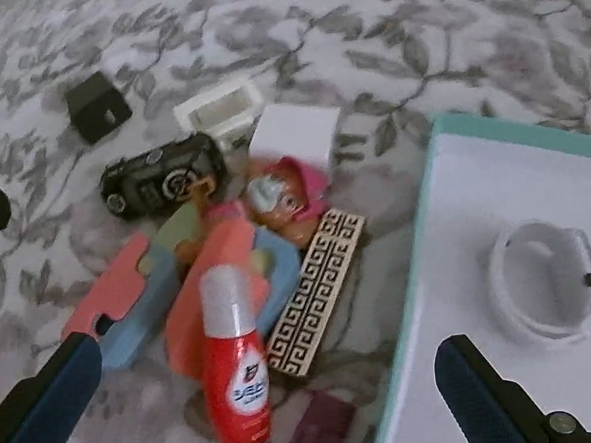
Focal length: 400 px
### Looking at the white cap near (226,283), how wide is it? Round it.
2 centimetres

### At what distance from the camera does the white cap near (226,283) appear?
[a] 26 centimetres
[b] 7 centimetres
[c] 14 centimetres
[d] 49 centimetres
[c]

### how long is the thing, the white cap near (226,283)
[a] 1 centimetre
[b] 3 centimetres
[b]

